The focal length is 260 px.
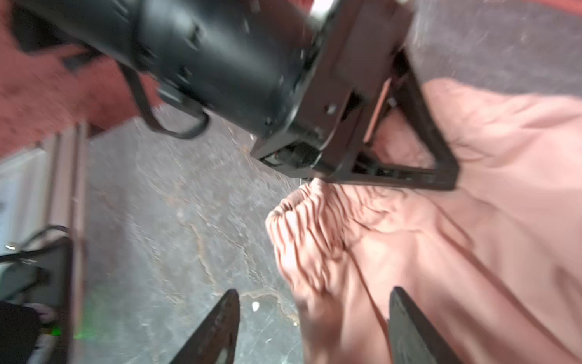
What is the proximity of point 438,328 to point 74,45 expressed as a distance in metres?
0.237

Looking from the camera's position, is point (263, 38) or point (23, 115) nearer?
point (263, 38)

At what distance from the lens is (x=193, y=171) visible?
1.119 feet

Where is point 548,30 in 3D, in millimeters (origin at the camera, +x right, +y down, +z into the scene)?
(358, -196, 320)

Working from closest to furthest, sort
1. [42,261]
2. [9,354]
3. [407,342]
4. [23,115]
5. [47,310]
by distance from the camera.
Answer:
[407,342] → [9,354] → [47,310] → [42,261] → [23,115]

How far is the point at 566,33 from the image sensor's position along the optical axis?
311mm

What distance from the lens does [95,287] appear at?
0.290 metres

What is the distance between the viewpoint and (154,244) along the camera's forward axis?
299 millimetres

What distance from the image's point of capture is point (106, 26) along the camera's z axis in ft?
0.290

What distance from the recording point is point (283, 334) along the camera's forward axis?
0.736 ft

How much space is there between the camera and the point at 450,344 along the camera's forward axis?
16.5 cm

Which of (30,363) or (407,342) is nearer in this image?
(407,342)

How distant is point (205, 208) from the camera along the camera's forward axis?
1.008 feet

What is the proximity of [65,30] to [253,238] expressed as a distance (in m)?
0.211

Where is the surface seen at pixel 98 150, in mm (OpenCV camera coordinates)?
(-282, -46, 406)

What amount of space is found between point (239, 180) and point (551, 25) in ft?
1.553

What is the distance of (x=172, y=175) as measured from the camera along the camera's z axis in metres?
0.347

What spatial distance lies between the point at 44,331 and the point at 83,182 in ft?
0.610

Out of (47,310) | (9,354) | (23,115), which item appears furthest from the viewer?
(23,115)

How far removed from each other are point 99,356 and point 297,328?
176mm

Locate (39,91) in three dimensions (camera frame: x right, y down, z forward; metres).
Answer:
(-0.368, -0.127, 0.403)

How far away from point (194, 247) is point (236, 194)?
6.6 cm

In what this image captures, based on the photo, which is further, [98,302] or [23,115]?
[23,115]
